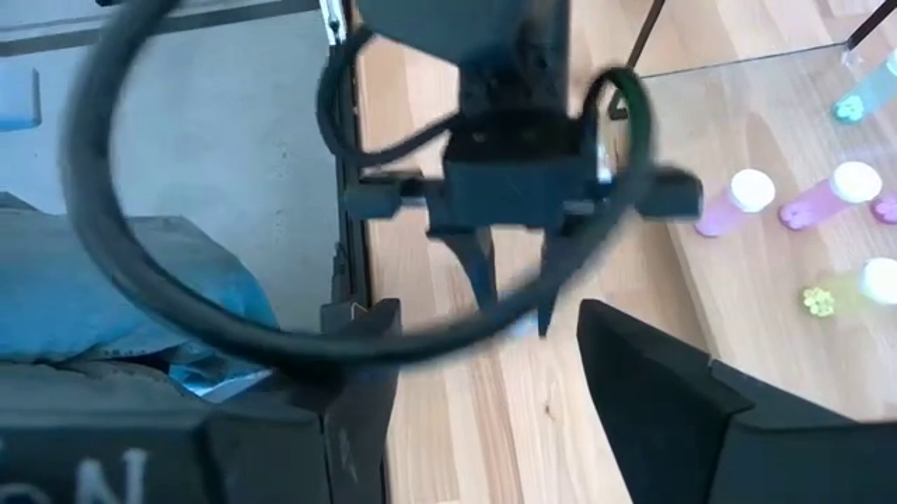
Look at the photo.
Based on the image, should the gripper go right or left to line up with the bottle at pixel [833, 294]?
Right
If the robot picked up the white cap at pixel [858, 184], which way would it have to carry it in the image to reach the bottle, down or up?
Down
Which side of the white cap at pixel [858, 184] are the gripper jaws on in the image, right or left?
Left
